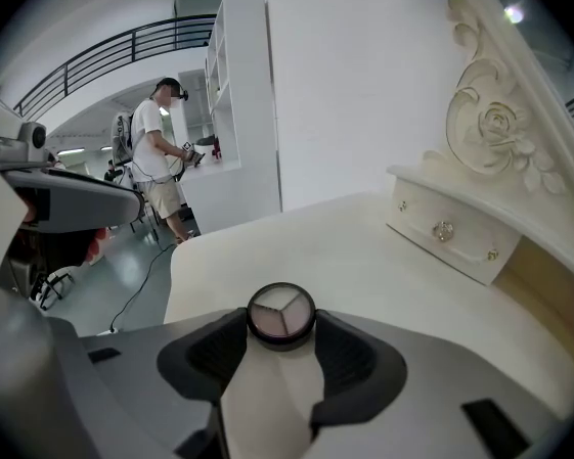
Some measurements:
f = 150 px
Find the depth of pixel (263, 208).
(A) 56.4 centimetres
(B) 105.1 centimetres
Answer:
(B) 105.1 centimetres
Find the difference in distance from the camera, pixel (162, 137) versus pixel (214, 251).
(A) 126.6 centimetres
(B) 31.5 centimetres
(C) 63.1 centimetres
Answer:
(C) 63.1 centimetres
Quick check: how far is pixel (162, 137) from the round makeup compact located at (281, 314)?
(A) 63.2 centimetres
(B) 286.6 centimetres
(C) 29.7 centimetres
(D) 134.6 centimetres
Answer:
(D) 134.6 centimetres
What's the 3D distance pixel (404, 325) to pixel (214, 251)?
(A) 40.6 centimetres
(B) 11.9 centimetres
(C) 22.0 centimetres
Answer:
(C) 22.0 centimetres
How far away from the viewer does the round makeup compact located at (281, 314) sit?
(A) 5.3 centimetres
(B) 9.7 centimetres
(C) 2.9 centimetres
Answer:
(B) 9.7 centimetres
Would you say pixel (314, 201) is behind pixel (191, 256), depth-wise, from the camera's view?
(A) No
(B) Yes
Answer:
(B) Yes
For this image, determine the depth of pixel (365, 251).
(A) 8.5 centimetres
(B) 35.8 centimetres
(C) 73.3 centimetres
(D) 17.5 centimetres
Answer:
(D) 17.5 centimetres
